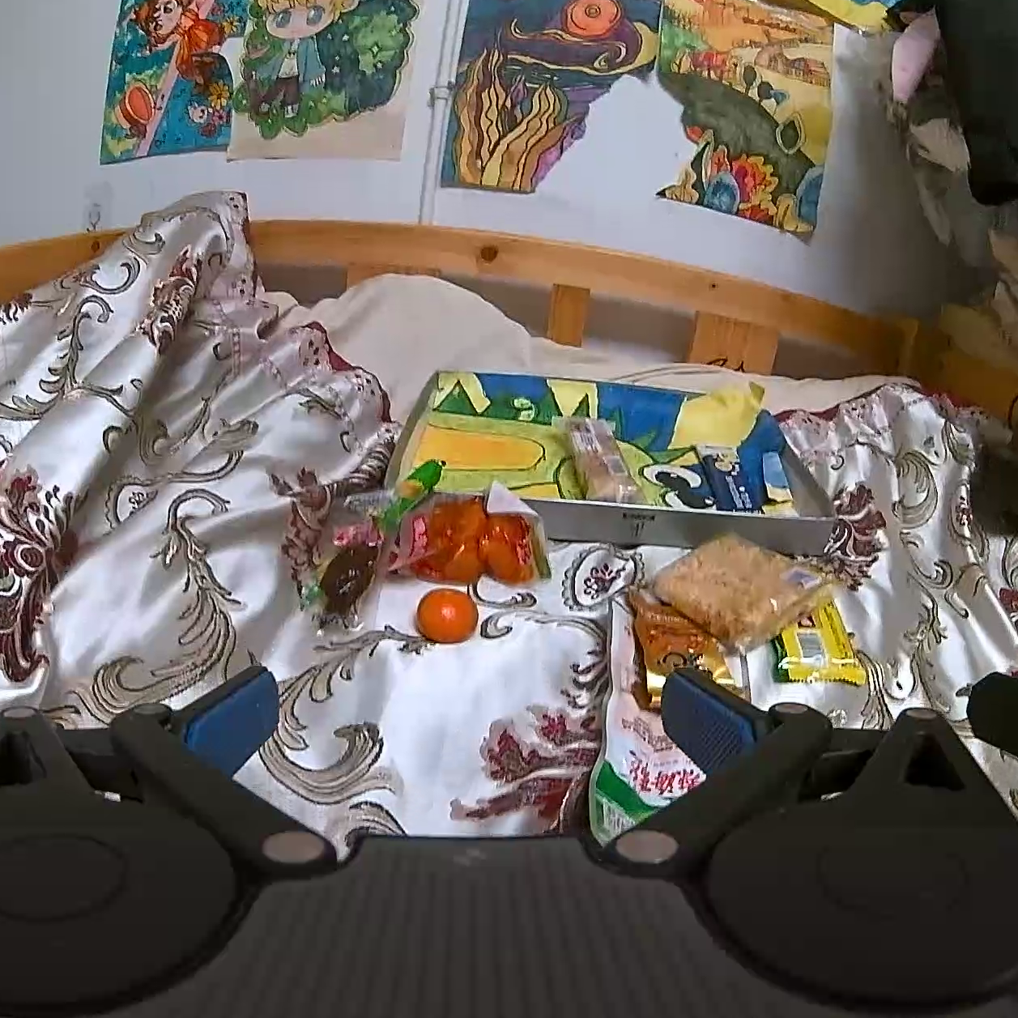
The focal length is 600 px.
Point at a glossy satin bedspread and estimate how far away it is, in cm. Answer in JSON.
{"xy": [86, 484], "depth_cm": 31.5}
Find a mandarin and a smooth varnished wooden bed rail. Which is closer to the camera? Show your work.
Mandarin: at (447, 614), depth ≈ 32.8 cm
Smooth varnished wooden bed rail: at (546, 262), depth ≈ 68.3 cm
Compare the depths: 32.8 < 68.3
Closer to the camera: mandarin
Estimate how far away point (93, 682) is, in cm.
23.5
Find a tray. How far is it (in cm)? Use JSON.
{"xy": [675, 525], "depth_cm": 42.1}
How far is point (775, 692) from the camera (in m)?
0.29
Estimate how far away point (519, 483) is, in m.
0.50
